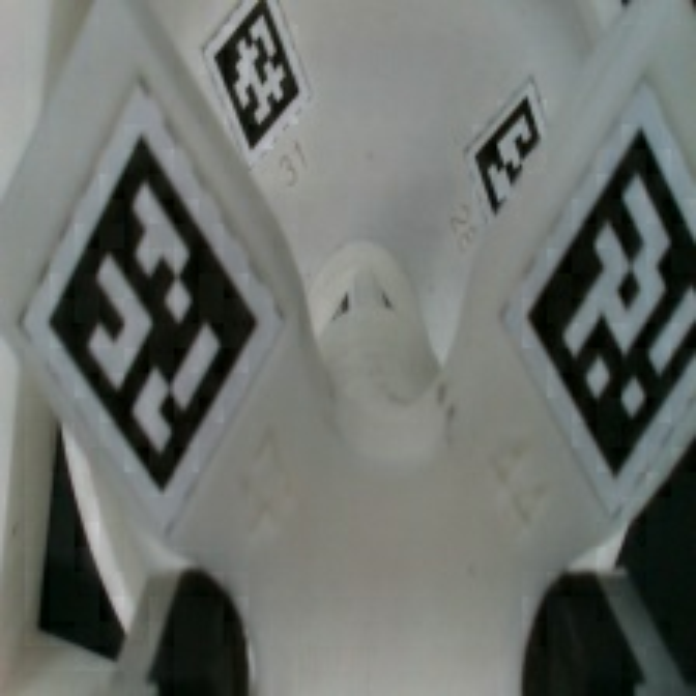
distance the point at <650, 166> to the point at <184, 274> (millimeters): 61
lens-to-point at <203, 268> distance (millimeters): 64
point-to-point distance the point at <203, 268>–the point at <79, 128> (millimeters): 17
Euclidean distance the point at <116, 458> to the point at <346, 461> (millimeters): 31
